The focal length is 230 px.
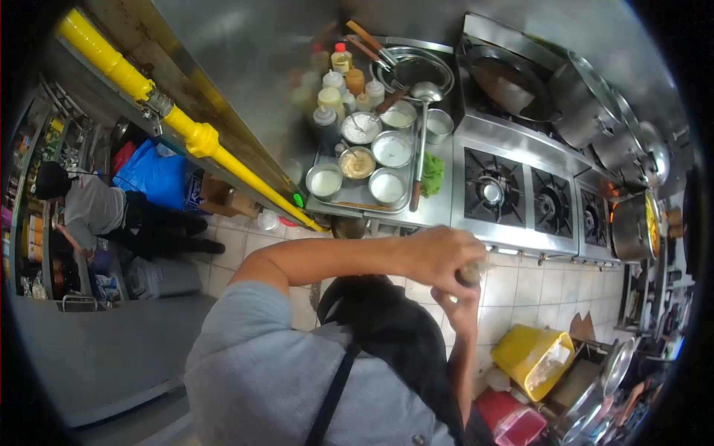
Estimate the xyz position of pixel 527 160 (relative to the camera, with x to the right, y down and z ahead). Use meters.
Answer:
(0.785, -0.276, 0.775)

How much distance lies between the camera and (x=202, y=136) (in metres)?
0.284

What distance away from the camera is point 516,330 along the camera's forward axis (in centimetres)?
121.5

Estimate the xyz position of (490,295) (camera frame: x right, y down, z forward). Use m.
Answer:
(0.989, 0.527, 1.369)

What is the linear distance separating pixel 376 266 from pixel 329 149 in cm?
56.0

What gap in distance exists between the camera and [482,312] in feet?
4.413

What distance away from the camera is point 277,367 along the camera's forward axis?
15.8cm

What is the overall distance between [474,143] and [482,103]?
6.85 inches

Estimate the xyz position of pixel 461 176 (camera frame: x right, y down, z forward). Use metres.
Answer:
(0.414, -0.172, 0.790)

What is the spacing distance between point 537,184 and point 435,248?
34.74 inches

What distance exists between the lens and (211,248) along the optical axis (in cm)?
156.4

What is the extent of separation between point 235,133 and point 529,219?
40.44 inches

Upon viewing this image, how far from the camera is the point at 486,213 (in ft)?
2.486

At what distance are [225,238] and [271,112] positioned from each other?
1.239m

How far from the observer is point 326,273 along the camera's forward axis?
321mm

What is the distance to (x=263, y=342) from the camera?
0.173 metres

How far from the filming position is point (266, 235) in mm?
1572

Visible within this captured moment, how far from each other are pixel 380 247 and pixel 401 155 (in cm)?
55.5
